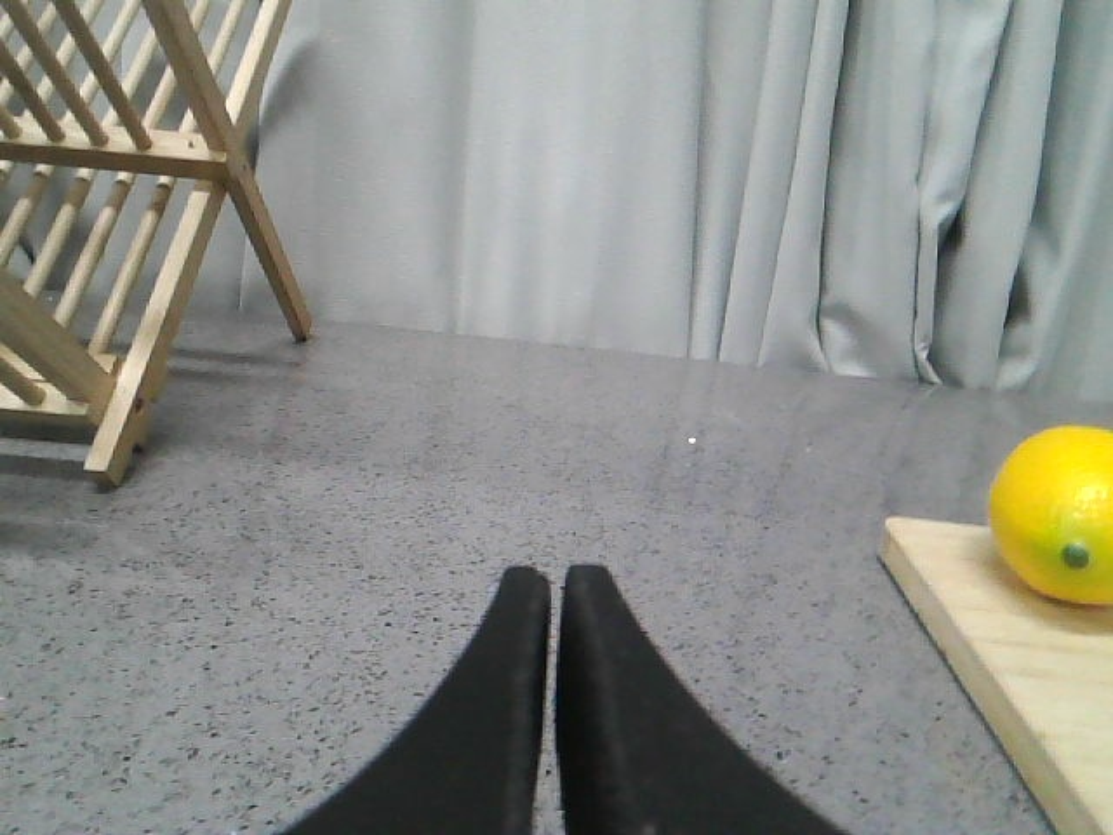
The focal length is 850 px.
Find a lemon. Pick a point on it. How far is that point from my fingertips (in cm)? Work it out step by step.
Where the fingertips would meet: at (554, 626), depth ≈ 11.6 cm
Lemon: at (1058, 515), depth ≈ 30.7 cm
Ahead = object depth − fingertip depth = 30.7 − 11.6 = 19.1 cm
Right of the fingertips ≈ 17.8 cm
Down from the fingertips ≈ 1.4 cm
Straight-line distance = √(ahead² + right² + down²) = √(19.1² + 17.8² + 1.4²) = 26.1 cm
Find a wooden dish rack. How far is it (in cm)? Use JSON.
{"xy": [113, 209], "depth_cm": 46.7}
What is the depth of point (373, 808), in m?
0.063
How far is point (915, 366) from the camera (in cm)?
70.7
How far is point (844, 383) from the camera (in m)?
0.683
